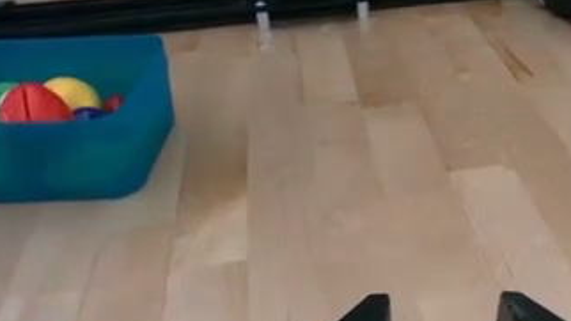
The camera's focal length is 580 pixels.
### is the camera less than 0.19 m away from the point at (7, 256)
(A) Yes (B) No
B

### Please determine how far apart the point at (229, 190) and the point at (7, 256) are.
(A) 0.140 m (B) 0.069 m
A

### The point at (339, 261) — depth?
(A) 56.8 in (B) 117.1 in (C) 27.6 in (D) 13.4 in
D

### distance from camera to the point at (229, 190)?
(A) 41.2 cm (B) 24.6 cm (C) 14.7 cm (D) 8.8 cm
A

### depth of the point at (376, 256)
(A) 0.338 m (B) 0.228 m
A

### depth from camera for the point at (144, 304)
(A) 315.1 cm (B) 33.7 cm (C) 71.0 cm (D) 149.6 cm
B

